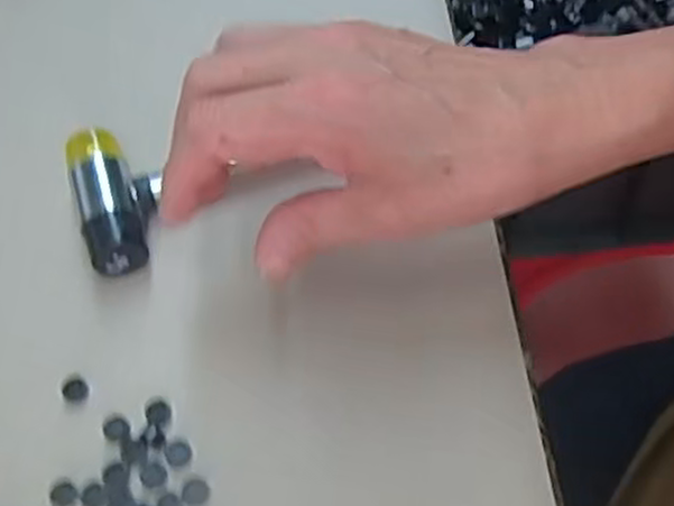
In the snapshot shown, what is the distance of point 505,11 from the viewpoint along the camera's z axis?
62.7cm

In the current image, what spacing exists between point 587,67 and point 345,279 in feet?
0.389

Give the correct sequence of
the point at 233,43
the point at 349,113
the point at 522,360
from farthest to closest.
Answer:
the point at 522,360 > the point at 233,43 > the point at 349,113

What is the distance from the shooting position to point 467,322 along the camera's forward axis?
1.047 feet

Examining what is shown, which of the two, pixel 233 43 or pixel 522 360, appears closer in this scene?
pixel 233 43

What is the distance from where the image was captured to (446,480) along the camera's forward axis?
11.58 inches

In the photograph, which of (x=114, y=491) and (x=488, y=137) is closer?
(x=488, y=137)

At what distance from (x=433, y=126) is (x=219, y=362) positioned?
125 mm

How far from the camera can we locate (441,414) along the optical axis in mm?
305

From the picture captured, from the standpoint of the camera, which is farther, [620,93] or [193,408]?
[193,408]

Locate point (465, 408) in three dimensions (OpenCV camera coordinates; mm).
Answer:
(47, 56, 305)

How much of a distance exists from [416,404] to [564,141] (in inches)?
4.32

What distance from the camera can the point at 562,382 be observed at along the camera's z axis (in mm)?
450

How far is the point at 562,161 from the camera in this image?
10.23 inches

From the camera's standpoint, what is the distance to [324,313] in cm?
31.9

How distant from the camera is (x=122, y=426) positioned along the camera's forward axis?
30.6cm

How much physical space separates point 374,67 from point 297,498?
14.7 centimetres

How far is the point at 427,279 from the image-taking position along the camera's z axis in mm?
326

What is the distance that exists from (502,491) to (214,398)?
0.106m

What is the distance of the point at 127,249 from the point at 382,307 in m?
0.101

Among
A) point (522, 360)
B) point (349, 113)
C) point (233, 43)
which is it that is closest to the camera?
point (349, 113)

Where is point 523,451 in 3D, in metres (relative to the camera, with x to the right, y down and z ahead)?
(0.065, 0.069, 0.296)

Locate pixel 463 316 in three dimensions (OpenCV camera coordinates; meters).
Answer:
(0.048, 0.024, 0.320)
